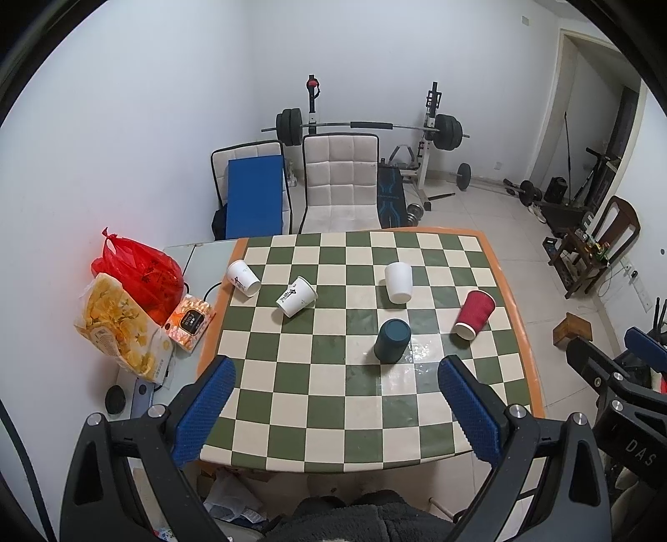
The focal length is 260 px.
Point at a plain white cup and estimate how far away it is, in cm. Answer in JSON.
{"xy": [397, 273], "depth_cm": 63.1}
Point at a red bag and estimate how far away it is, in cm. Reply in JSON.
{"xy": [149, 275], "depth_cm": 55.7}
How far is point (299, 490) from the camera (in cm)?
86.0
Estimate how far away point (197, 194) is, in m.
1.055
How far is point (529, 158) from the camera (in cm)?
208.0
